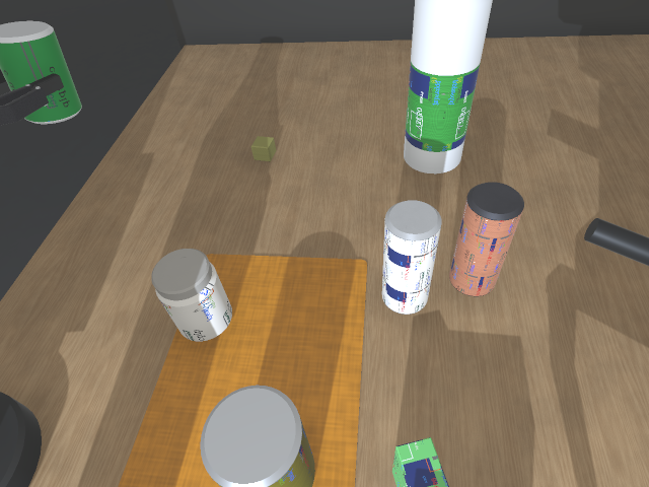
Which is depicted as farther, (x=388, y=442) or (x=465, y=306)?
(x=465, y=306)

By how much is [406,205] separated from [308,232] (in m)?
0.198

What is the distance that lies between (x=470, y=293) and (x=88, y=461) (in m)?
0.428

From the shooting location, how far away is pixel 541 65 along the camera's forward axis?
83.1 cm

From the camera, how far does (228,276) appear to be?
21.53 inches

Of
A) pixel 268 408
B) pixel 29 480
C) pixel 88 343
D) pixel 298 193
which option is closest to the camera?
pixel 268 408

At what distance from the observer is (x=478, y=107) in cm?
75.5

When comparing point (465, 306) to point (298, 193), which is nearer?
point (465, 306)

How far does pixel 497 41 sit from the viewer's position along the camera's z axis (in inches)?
35.79

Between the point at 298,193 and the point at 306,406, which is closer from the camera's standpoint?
the point at 306,406

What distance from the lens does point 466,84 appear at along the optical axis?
54.8 cm

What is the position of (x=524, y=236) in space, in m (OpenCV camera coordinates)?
(0.257, -0.008, 0.556)

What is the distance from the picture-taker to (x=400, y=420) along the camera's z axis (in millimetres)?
418

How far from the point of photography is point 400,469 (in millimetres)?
338

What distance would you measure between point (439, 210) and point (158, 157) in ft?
1.534

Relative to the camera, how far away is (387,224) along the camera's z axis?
0.409 metres

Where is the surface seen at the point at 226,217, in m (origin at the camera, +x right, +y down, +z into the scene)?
(-0.140, -0.037, 0.621)

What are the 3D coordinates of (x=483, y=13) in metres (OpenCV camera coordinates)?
(0.178, -0.258, 0.487)

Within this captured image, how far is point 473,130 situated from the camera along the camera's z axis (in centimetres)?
71.2

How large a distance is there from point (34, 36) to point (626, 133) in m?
0.837

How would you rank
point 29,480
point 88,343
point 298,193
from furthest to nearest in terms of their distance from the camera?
1. point 298,193
2. point 88,343
3. point 29,480

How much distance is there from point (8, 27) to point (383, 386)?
617 millimetres

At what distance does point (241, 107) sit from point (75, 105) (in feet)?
0.971
